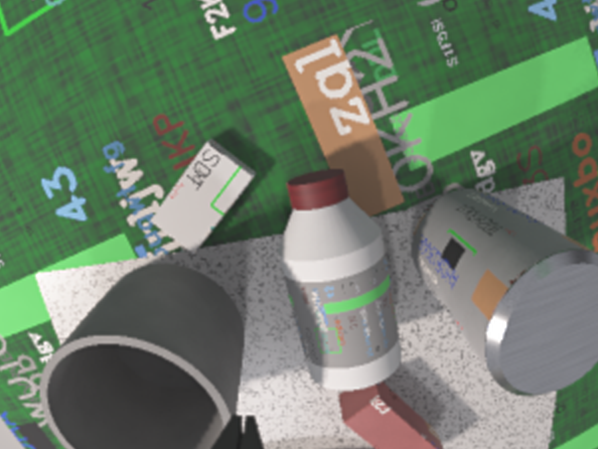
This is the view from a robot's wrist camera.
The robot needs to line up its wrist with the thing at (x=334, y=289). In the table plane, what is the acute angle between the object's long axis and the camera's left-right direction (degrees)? ~77 deg
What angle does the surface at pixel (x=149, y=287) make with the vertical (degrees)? ~1 deg
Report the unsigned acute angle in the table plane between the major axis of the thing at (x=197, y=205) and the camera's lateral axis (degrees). ~52 deg
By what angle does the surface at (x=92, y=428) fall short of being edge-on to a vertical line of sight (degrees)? ~0 deg
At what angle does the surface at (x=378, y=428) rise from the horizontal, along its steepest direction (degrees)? ~0 deg
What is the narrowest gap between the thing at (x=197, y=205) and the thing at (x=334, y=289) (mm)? ~20 millimeters
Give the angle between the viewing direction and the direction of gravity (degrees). ~16 deg
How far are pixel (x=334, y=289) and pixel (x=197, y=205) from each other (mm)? ~89 millimeters
